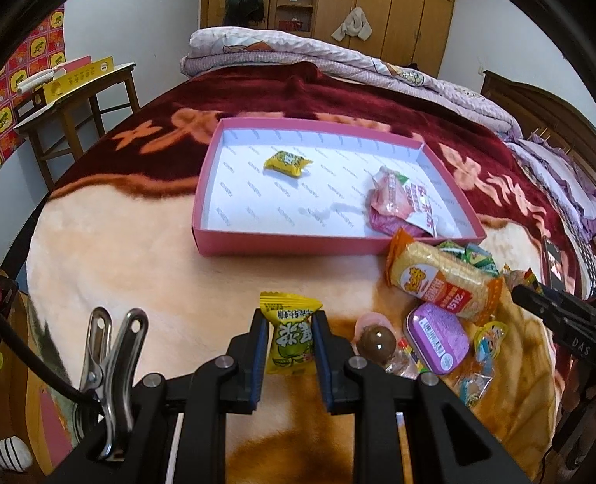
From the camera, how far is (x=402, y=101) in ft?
2.041

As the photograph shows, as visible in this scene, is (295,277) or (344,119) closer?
(295,277)

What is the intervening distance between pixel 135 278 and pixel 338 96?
57.1 cm

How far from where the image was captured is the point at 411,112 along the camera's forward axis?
0.580 m

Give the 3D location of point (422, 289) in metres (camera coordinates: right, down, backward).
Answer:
(0.092, 0.034, -0.157)

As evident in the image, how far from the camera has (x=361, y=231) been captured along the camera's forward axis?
209 mm

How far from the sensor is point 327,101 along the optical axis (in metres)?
0.461

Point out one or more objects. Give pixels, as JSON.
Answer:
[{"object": "small wooden side table", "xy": [79, 103]}]

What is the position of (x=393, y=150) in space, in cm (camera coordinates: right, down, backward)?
(13.4, -13.0, -29.9)

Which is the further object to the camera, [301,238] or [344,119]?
[344,119]

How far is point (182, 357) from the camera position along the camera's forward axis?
12.7 centimetres

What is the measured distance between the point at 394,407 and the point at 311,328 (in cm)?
6.0

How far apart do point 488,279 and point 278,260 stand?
161 millimetres

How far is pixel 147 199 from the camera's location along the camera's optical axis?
20.1cm

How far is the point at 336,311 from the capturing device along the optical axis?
0.536 ft

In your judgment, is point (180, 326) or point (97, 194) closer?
point (180, 326)

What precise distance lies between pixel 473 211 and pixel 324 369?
251 mm

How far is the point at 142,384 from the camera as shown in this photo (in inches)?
2.18
